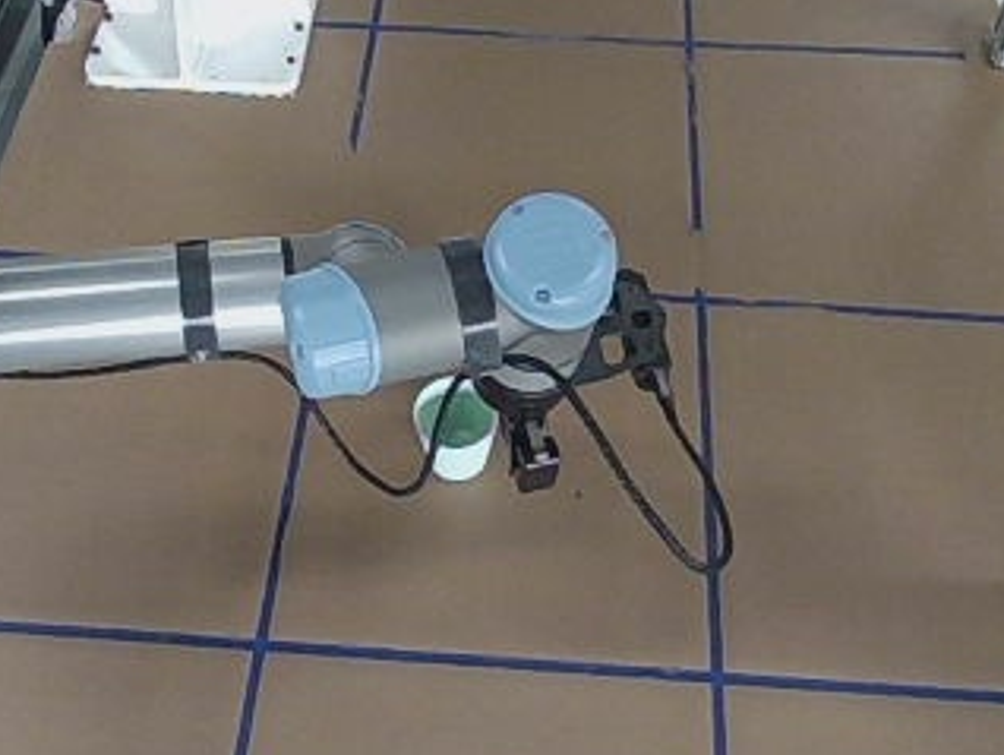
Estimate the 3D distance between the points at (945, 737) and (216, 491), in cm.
68.2
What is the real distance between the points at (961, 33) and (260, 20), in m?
0.880
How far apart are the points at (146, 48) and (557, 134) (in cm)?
51.8
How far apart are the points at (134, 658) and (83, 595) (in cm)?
8.1
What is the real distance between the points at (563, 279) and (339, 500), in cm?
52.5
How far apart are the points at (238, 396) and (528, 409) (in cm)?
45.0
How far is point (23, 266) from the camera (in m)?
0.748
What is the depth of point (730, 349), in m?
1.203
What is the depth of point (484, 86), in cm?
142.1
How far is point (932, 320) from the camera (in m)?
1.227
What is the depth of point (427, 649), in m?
1.019
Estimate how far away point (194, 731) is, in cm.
98.2
